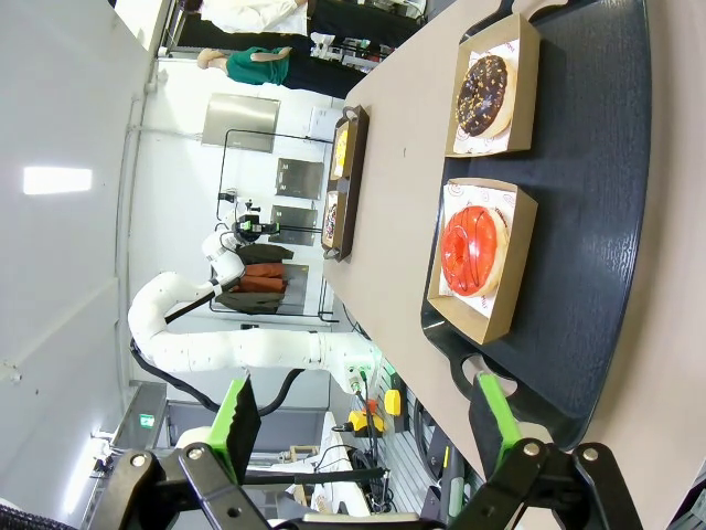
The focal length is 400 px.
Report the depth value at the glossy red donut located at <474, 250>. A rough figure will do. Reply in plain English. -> I'd estimate 37 cm.
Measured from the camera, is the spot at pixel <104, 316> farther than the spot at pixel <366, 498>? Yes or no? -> yes
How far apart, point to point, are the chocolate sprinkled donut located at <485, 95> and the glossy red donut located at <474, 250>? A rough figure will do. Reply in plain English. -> 16 cm or so.
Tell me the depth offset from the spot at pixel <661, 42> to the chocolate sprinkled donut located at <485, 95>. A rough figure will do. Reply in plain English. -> 18 cm behind.
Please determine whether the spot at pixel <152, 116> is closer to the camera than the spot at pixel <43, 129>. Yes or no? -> no
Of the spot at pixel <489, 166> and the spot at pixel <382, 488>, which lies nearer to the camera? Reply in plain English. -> The spot at pixel <489, 166>.
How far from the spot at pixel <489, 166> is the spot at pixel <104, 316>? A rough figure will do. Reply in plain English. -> Around 411 cm.
